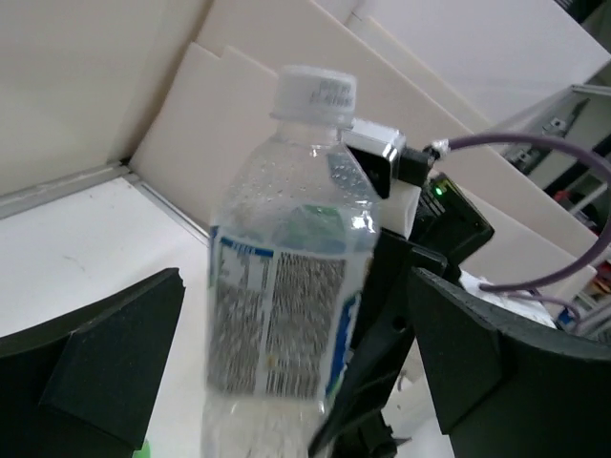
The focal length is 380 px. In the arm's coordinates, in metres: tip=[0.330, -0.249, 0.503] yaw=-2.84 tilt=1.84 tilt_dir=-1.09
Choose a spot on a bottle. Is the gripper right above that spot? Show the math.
Bottle: pixel (293, 231)
Spot straight below the gripper: (293, 275)
Error right in the picture ≈ -0.013 m
Error up in the picture ≈ -0.007 m (measured in the arm's xy plane; from this camera angle, the point appears above the landing spot)
Picture right, in the arm's axes = (cos(yaw), sin(yaw)) = (cos(-2.84), sin(-2.84)) = (-0.955, -0.297)
Picture up, in the arm's axes = (-sin(yaw), cos(yaw)) = (0.297, -0.955)
Move = error right · picture right + error up · picture up = -0.013 · (-0.955, -0.297) + (-0.007) · (0.297, -0.955) = (0.010, 0.011) m
New position = tip + move = (0.330, -0.249) + (0.010, 0.011) = (0.340, -0.238) m
Length of the move = √(0.010² + 0.011²) = 0.015 m
Lined up (within 0.02 m)? 0.015 < 0.02, so yes
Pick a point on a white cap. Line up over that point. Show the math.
White cap: pixel (312, 95)
Spot straight below the gripper: (293, 275)
Error right in the picture ≈ -0.029 m (measured in the arm's xy plane; from this camera angle, the point appears right of the landing spot)
Error up in the picture ≈ 0.017 m
Picture right, in the arm's axes = (cos(yaw), sin(yaw)) = (cos(-2.84), sin(-2.84)) = (-0.955, -0.297)
Picture up, in the arm's axes = (-sin(yaw), cos(yaw)) = (0.297, -0.955)
Move = error right · picture right + error up · picture up = -0.029 · (-0.955, -0.297) + 0.017 · (0.297, -0.955) = (0.033, -0.008) m
New position = tip + move = (0.330, -0.249) + (0.033, -0.008) = (0.363, -0.257) m
Length of the move = √(0.033² + (-0.008)²) = 0.034 m
Lined up before the move (within 0.02 m)? 0.034 ≥ 0.02, so no
